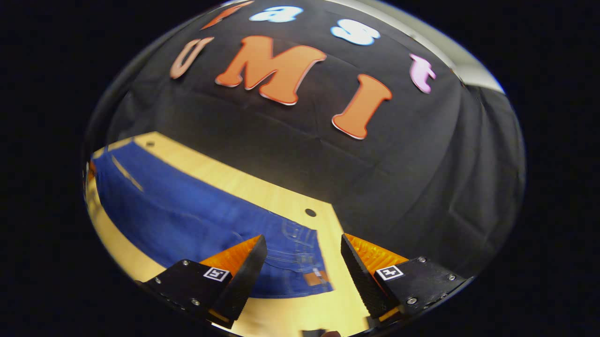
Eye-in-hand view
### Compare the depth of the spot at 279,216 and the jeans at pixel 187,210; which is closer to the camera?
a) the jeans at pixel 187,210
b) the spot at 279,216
a

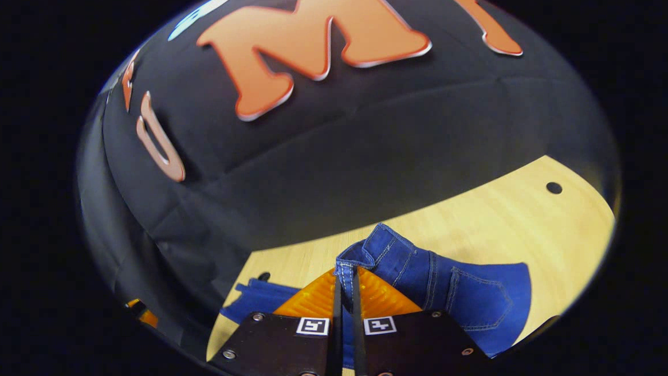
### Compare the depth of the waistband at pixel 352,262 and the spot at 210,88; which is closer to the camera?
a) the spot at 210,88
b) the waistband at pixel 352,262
b

